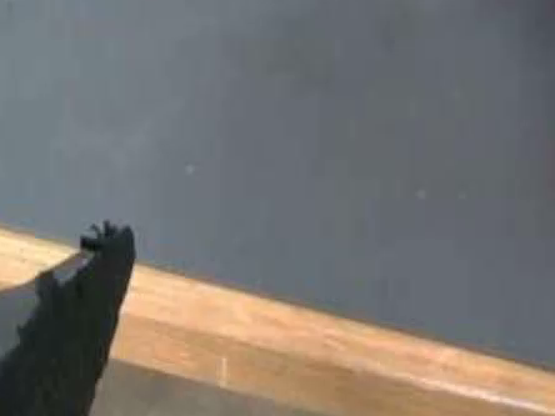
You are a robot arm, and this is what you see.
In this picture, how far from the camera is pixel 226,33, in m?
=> 0.347 m
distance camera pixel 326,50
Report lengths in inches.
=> 13.2 in
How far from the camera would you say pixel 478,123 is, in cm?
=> 29.1 cm
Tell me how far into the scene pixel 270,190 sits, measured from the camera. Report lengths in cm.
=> 26.2 cm
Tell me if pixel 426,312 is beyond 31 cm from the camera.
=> No
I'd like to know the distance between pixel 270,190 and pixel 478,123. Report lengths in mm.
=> 107 mm
